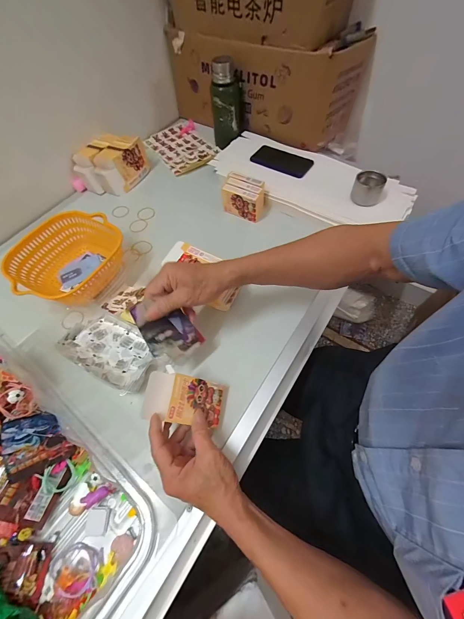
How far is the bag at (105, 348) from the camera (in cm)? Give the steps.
Edges: (68, 330), (145, 378)
Real size across the line of sight ≈ 16.3 cm
Size in pixels = √((145 − 68)² + (378 − 330)²) = 91 px
Focal length ≈ 270 px
Depth = focal length × real size / size in pixels = 270 × 16.3 / 91 = 48.4 cm
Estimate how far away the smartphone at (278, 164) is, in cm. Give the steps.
Edges: (254, 152), (309, 170)
Real size across the line of sight ≈ 15.5 cm
Size in pixels = √((309 − 254)² + (170 − 152)²) = 58 px
Depth = focal length × real size / size in pixels = 270 × 15.5 / 58 = 72.2 cm
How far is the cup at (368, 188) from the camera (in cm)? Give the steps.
Edges: (374, 171), (361, 206)
Real size across the line of sight ≈ 8.6 cm
Size in pixels = √((374 − 361)² + (206 − 171)²) = 37 px
Depth = focal length × real size / size in pixels = 270 × 8.6 / 37 = 62.8 cm
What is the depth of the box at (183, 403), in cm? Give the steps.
Edges: (144, 393), (223, 405)
Real size across the line of sight ≈ 11.8 cm
Size in pixels = √((223 − 144)² + (405 − 393)²) = 80 px
Depth = focal length × real size / size in pixels = 270 × 11.8 / 80 = 39.8 cm
